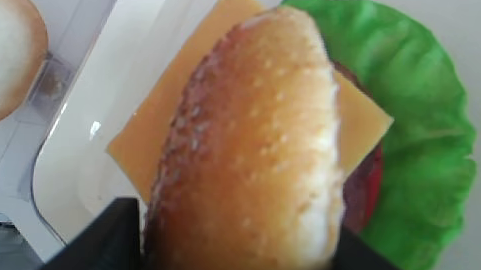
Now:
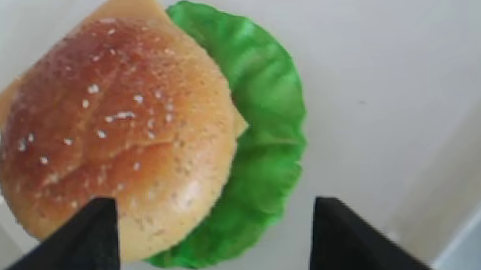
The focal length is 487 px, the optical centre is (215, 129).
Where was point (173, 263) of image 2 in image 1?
out of view
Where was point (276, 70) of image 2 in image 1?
[414, 50]
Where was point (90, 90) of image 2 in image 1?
moved
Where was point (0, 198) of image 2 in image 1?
hidden
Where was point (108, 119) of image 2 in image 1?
moved
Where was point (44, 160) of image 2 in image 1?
moved
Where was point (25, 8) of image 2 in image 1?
[133, 48]
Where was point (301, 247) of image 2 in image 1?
out of view
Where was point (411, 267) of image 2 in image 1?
on the gripper
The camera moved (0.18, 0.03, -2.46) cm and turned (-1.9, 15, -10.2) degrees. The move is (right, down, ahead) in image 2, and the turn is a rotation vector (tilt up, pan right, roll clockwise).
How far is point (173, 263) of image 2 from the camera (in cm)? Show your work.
In image 1: out of view, so can't triangulate
Depth by eye ≈ 20.2 cm
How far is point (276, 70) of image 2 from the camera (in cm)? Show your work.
In image 1: (414, 50)
Lens distortion: small
Corrected for the turn = (414, 50) rotated by (1.9, -15, 10.2) degrees = (289, 63)
Parallax in x = 289 - 276 = 13 px
Pixels from centre = 289 - 215 = 74 px
Depth = (focal length · move right - pixels from centre · move ahead) / parallax = (487 · 0.18 - 74 · (-2.46)) / 13 = (87.66 - (-182.04)) / 13 = 269.7 / 13 = 20.7 cm
